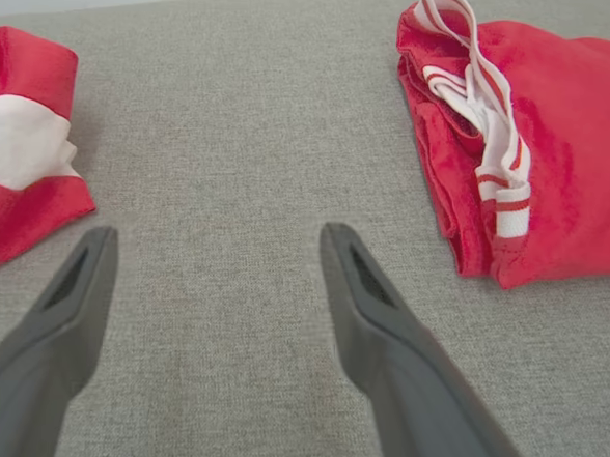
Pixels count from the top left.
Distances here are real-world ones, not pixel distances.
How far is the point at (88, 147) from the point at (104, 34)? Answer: Close to 14.5 centimeters.
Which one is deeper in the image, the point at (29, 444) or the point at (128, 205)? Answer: The farther one is the point at (128, 205).
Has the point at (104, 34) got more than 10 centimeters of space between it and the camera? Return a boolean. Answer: true
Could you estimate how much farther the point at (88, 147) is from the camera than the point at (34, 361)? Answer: Just about 18.4 centimeters.
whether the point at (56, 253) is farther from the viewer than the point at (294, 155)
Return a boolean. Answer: false
